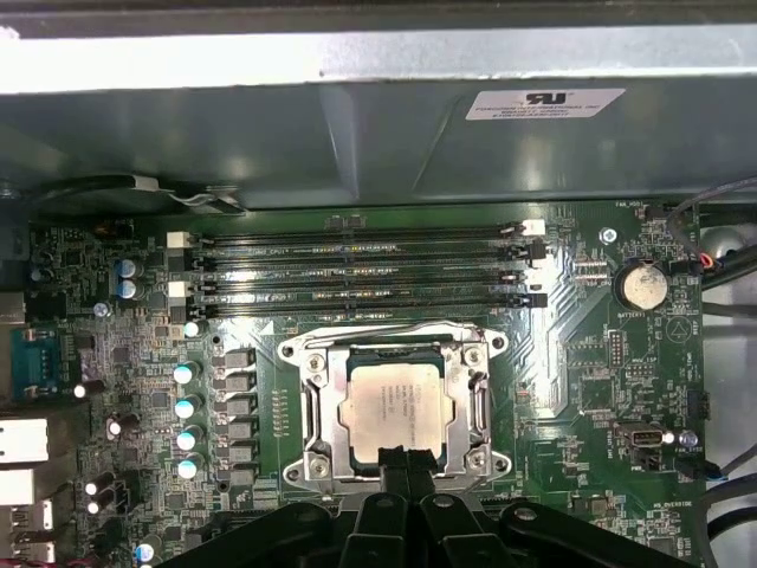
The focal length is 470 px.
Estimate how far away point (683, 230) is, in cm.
21.6
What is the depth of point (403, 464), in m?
0.15
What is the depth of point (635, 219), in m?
0.22
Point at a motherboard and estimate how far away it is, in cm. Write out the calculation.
Location: (240, 357)
Edges: (13, 384), (702, 383)
Size in the image = √((702 − 13)² + (384 − 383)²) = 689 px
Actual size ≈ 31.0 cm
Depth = focal length × actual size / size in the image = 470 × 31.0 / 689 = 21.1 cm
